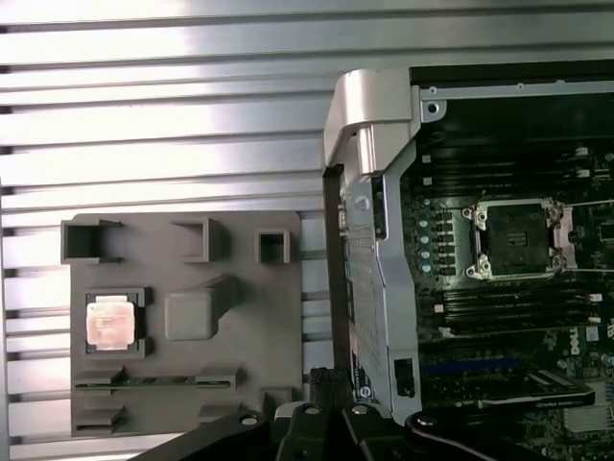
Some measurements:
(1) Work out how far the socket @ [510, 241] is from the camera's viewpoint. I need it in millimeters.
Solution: 357
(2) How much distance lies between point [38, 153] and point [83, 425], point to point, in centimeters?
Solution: 26.1
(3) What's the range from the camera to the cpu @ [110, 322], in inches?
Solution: 13.5
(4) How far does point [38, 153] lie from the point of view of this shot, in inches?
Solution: 14.5
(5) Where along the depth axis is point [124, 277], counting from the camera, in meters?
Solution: 0.361
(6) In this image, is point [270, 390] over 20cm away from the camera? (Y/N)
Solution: Y
